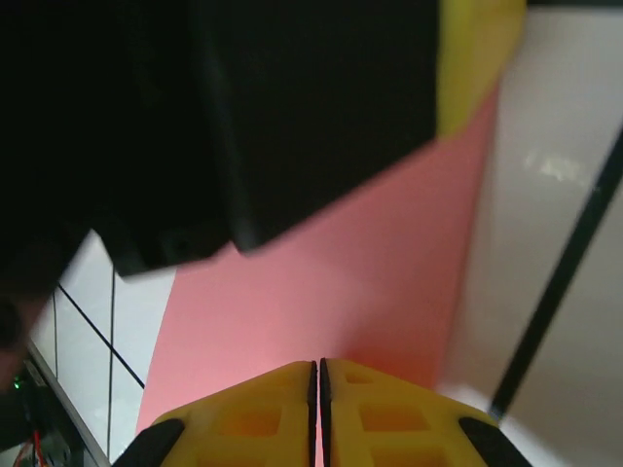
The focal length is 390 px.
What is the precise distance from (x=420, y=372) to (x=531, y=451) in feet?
0.096

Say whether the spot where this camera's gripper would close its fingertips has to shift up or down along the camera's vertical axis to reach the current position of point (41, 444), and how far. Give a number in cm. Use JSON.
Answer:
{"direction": "down", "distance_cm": 15.9}

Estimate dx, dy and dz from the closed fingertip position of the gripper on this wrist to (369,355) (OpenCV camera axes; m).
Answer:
(0.015, 0.000, 0.017)

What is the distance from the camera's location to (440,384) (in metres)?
0.100

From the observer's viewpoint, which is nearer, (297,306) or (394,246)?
(394,246)

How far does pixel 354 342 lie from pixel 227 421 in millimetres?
53

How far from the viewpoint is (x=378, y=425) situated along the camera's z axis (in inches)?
2.77

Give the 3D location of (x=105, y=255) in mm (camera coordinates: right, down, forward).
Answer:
(-122, 11, 228)

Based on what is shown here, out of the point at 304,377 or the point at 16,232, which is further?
the point at 304,377

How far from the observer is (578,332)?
0.258ft

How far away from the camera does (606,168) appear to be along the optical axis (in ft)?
0.236

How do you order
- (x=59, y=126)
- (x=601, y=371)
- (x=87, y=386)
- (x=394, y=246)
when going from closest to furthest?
(x=59, y=126)
(x=601, y=371)
(x=394, y=246)
(x=87, y=386)

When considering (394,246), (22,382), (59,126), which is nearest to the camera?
(59,126)

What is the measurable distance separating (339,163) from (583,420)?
0.252ft

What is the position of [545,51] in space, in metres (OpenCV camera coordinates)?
(0.047, -0.037, 0.075)

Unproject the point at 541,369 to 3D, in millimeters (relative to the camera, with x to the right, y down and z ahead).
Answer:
(51, 29, 84)

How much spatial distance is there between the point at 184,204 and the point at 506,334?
76mm

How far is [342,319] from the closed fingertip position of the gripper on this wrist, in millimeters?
24

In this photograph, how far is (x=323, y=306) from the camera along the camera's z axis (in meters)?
0.117

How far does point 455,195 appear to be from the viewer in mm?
90

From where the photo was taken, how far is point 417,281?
0.320ft

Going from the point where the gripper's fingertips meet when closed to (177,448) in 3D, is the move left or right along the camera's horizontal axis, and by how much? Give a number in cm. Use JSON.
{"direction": "left", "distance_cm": 2.2}

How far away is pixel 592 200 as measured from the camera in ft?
0.243

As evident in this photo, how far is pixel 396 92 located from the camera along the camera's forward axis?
53 mm

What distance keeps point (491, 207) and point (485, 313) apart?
2.5cm

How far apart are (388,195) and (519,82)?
0.122ft

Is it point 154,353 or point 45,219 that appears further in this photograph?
point 154,353
